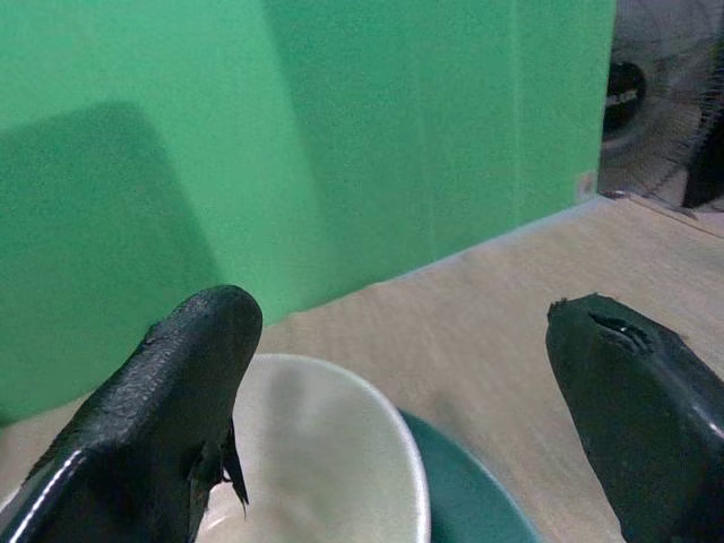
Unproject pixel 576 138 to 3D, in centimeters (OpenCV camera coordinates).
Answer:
(16.1, -10.2, 35.1)

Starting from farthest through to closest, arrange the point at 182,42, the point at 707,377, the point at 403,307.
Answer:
the point at 403,307, the point at 182,42, the point at 707,377

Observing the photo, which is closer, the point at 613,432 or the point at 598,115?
the point at 613,432

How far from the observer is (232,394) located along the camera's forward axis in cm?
8.5

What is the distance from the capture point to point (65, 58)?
0.225m

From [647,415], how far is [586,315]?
22 millimetres

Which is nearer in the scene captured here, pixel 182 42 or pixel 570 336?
pixel 570 336

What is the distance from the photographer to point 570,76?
321mm

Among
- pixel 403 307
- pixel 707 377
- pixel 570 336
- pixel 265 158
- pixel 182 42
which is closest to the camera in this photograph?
pixel 707 377

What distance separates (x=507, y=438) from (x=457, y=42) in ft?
0.760

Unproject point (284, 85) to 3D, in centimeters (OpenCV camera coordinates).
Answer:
(-4.6, -10.7, 26.4)

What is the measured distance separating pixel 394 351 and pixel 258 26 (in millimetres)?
204

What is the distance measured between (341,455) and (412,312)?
15.4cm

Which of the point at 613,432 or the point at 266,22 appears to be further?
the point at 266,22

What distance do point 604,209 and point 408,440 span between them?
0.308 m

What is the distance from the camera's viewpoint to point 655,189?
794mm

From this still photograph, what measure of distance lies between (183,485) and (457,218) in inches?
12.12

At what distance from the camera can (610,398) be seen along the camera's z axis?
0.077 metres

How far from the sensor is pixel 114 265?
0.280 m

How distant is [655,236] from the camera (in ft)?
1.127

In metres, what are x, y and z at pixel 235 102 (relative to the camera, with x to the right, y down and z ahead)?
(-0.073, -0.096, 0.260)

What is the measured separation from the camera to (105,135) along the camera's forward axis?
247 mm

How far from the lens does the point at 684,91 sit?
0.677 m
